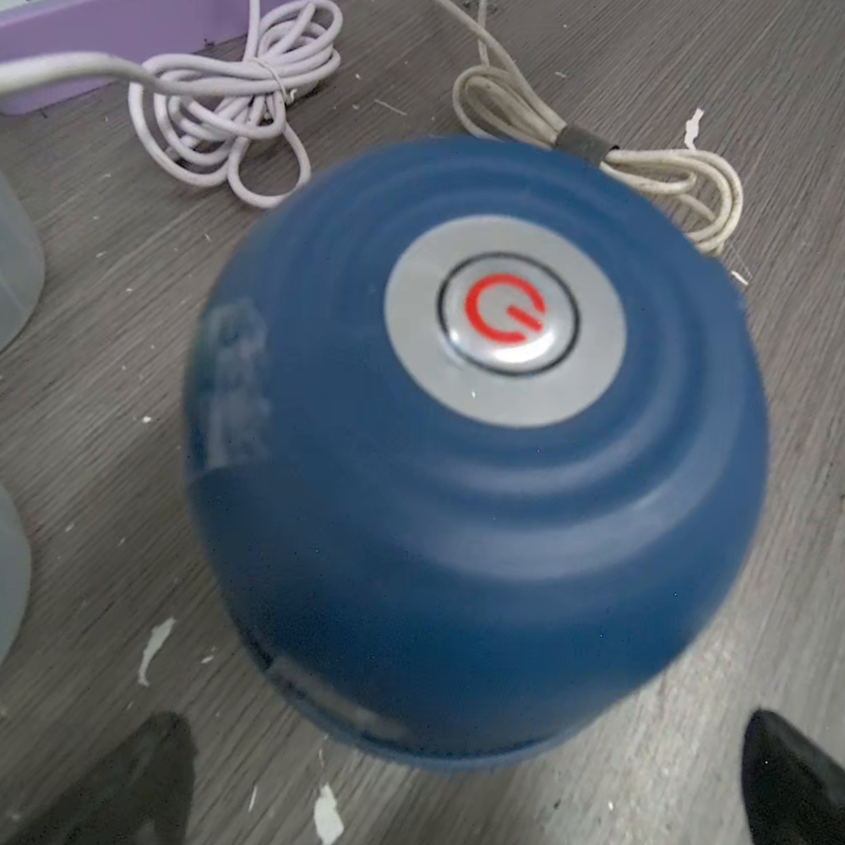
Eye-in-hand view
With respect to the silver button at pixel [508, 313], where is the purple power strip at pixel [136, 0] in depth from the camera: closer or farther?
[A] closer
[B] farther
[B]
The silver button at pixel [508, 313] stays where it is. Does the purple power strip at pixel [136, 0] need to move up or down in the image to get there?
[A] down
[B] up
[A]
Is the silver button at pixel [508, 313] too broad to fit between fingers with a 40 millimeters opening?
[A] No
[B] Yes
[A]
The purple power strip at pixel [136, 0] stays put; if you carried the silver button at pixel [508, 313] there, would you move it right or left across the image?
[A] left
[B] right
[A]
